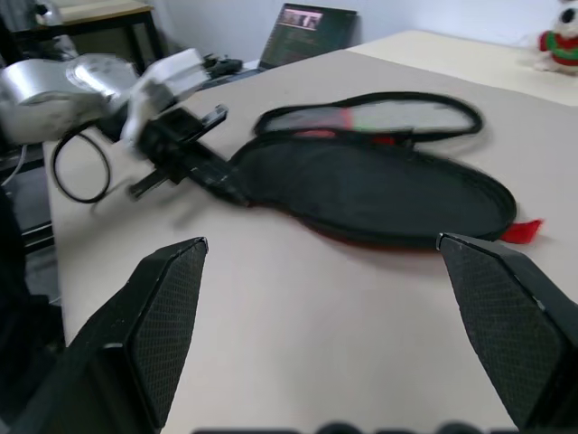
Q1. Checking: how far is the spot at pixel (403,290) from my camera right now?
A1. ~249 millimeters

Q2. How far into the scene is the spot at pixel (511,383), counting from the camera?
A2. ~72 millimeters

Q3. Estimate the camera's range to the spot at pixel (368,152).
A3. ~367 millimeters

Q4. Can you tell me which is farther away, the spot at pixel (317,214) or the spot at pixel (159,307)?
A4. The spot at pixel (317,214)

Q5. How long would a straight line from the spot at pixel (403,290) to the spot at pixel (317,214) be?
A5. ~94 millimeters

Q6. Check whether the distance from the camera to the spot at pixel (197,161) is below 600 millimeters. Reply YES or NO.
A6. YES

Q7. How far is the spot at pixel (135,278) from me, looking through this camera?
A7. ~74 millimeters

